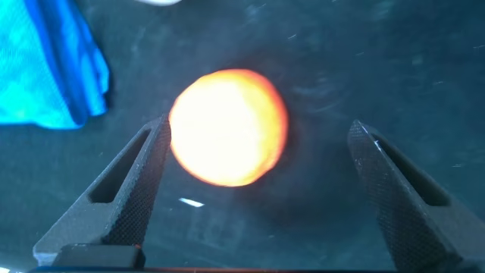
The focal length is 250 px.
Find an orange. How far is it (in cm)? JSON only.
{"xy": [228, 117], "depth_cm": 13.5}
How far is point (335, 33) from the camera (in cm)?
15.5
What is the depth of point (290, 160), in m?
0.194
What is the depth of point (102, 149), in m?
0.216
